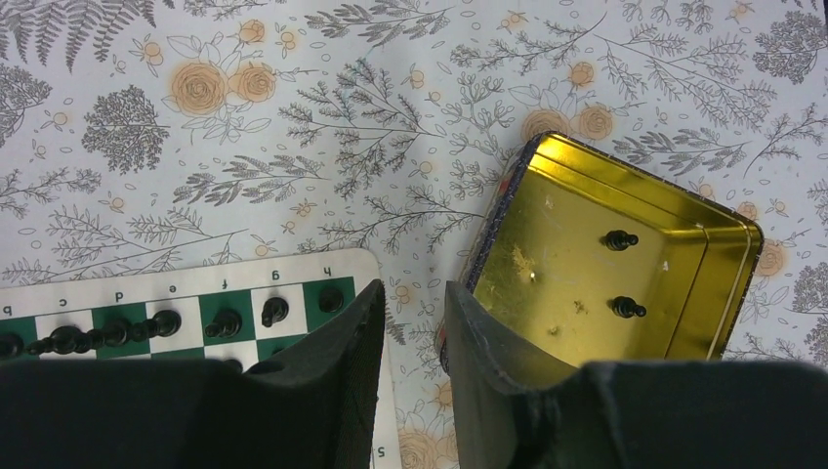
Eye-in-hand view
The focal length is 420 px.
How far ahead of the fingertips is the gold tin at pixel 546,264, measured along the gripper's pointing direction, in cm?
10.8
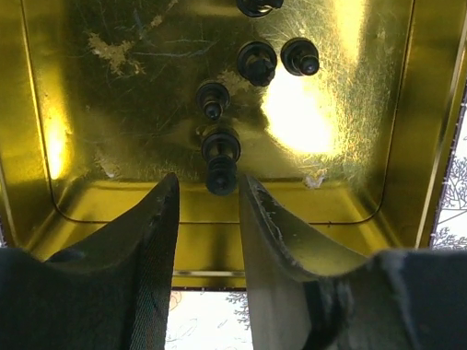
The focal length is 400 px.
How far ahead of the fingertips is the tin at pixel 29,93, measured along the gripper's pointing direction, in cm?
4.6
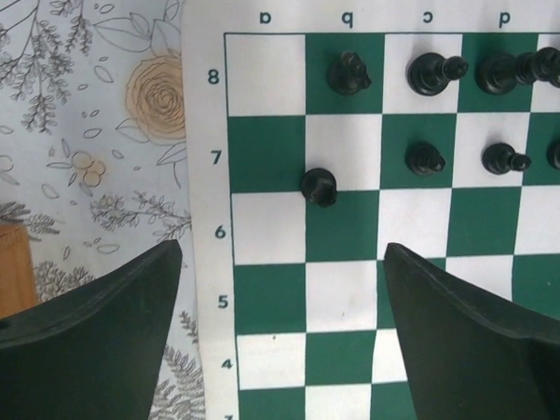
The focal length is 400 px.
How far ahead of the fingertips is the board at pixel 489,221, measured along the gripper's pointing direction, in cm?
4.3
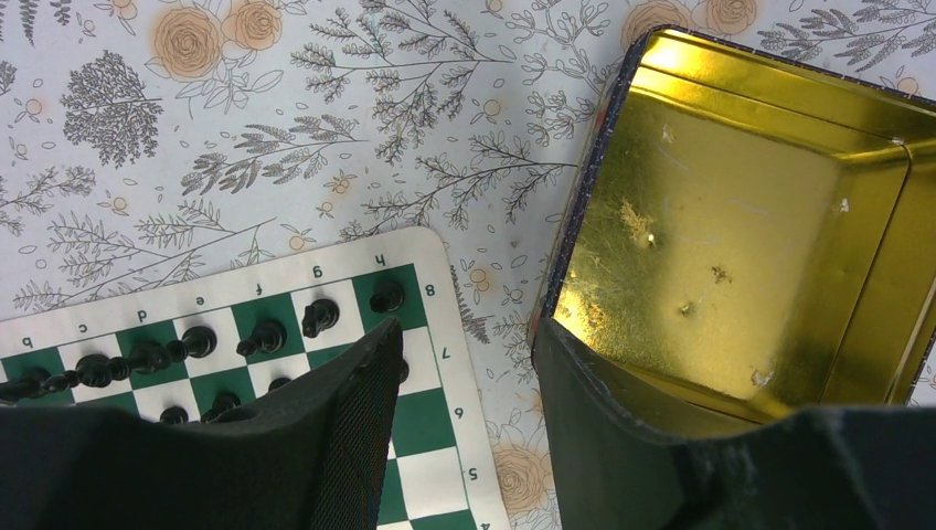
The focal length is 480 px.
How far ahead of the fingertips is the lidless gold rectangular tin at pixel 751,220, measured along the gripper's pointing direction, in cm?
10.6
